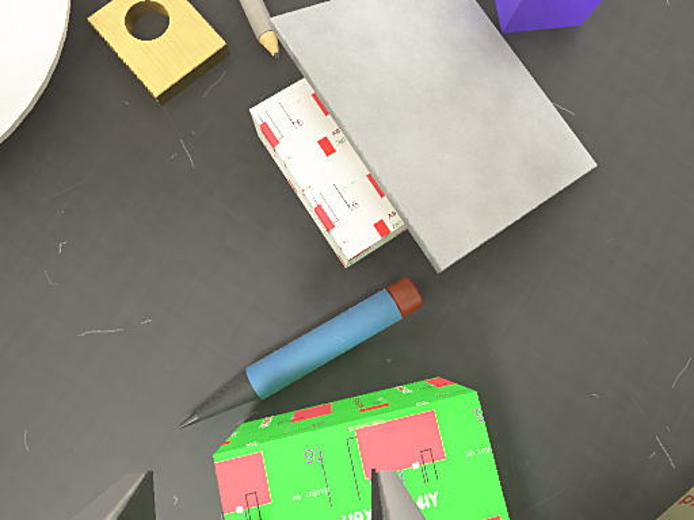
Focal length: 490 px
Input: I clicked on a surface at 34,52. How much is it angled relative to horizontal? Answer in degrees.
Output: 18°
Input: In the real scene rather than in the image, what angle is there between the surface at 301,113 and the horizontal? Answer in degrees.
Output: 0°
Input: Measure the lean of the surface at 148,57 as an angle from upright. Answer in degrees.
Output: 90°
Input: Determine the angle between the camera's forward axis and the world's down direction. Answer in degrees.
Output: 9°
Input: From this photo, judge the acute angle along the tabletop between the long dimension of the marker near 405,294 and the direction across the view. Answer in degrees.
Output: 30°
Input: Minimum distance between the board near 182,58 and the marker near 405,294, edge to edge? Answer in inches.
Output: 6.1 in
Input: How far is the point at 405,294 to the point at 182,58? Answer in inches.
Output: 7.1 in
